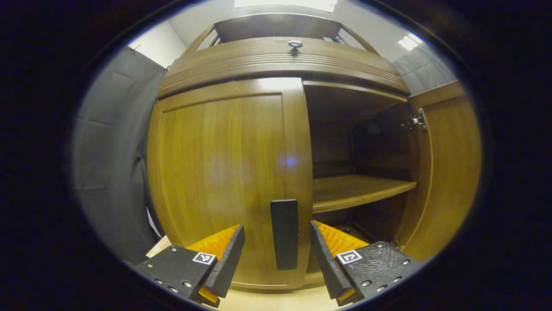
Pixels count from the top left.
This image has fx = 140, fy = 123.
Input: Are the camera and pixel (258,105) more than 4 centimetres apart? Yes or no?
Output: yes
